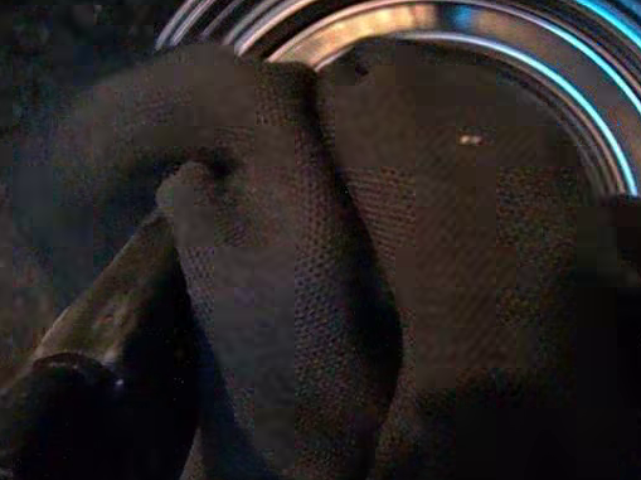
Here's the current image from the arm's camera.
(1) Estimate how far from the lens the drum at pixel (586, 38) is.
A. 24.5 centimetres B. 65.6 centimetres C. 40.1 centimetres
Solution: C.
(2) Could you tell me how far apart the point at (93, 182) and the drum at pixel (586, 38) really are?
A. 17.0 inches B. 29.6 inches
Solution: A.
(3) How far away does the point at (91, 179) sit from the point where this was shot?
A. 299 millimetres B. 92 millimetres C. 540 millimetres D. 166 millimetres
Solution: B.
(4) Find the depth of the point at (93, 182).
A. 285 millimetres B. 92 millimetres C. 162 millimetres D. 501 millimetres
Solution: B.
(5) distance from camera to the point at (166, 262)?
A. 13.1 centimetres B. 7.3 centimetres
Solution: B.
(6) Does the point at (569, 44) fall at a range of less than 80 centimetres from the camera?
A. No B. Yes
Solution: B.
